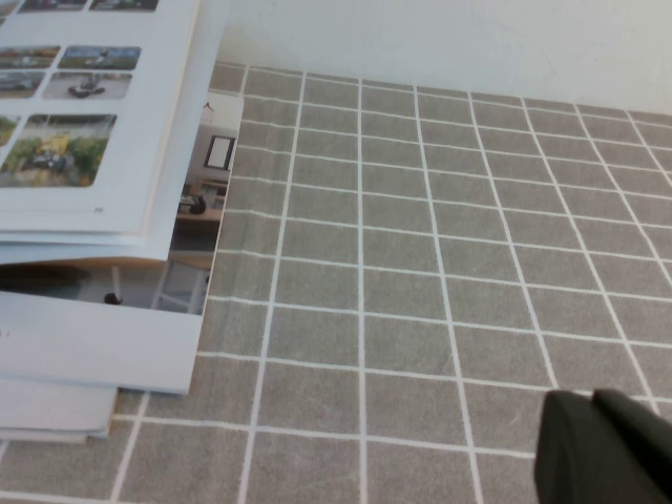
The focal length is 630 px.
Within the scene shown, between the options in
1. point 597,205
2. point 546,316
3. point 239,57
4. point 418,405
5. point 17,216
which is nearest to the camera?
point 17,216

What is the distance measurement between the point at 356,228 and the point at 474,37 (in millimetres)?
222

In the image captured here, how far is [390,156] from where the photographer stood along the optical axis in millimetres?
449

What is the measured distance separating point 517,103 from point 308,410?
14.44 inches

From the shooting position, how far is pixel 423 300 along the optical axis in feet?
1.123

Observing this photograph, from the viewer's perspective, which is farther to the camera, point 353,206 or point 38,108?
point 353,206

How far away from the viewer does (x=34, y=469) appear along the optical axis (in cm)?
24.2

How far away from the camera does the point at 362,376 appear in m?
0.297

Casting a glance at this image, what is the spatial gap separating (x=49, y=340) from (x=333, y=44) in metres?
0.336

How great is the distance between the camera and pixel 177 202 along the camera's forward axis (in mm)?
276

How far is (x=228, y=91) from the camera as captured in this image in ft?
1.588

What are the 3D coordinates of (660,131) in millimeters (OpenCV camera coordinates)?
(280, -109, 536)

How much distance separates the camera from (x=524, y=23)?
0.496m

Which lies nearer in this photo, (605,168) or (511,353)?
(511,353)

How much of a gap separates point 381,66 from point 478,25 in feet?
0.265

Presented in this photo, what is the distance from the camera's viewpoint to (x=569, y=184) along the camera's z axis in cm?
45.3

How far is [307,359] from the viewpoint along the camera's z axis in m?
0.300

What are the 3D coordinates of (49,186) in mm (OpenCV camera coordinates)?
(-111, -30, 254)

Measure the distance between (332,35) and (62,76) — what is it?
0.804ft

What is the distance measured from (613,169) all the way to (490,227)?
14.3 centimetres

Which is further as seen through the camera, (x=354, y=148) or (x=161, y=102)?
(x=354, y=148)

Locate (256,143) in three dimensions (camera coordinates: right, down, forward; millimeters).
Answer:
(-49, -82, 438)

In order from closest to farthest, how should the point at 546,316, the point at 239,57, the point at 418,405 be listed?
the point at 418,405 → the point at 546,316 → the point at 239,57
